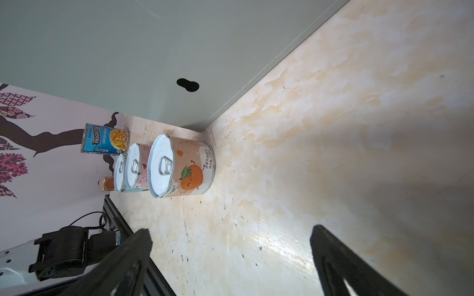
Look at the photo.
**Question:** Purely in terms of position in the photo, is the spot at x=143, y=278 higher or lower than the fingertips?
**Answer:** Lower

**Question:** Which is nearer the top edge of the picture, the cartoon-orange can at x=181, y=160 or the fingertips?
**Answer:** The cartoon-orange can at x=181, y=160

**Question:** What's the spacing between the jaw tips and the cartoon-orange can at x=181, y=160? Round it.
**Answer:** About 12 cm

